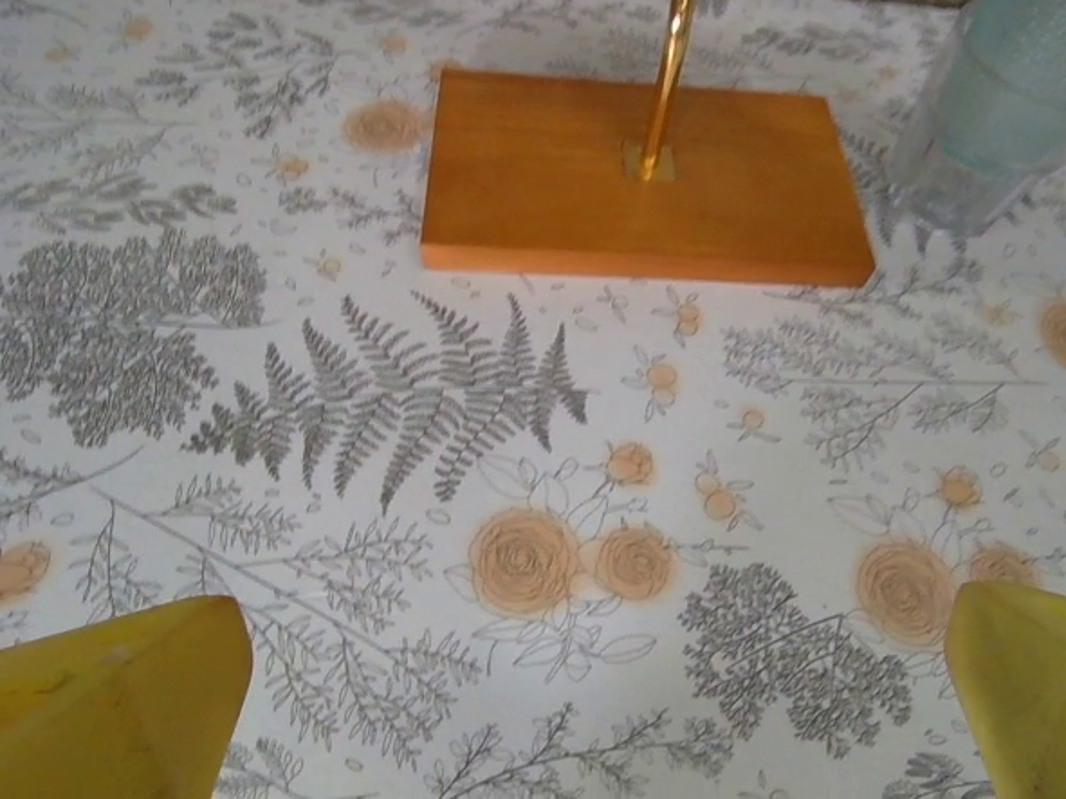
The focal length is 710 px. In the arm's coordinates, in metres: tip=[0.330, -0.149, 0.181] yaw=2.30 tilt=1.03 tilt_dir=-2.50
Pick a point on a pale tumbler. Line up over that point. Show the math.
Pale tumbler: at (1029, 87)
Spot straight below the gripper: (530, 739)
Error right in the image ≈ 0.196 m
Error up in the image ≈ 0.234 m
Image right, in the arm's axes = (cos(yaw), sin(yaw)) = (cos(2.30), sin(2.30)) = (-0.666, 0.746)
Image up, in the arm's axes = (-sin(yaw), cos(yaw)) = (-0.746, -0.666)
Move = error right * image right + error up * image up = 0.196 * (-0.666, 0.746) + 0.234 * (-0.746, -0.666) = (-0.305, -0.010) m
Goal = tip + move = (0.330, -0.149) + (-0.305, -0.010) = (0.025, -0.159) m
Length of the move = sqrt((-0.305)^2 + (-0.010)^2) = 0.305 m
Lined up before moving (within 0.02 m)? 0.305 >= 0.02, so no
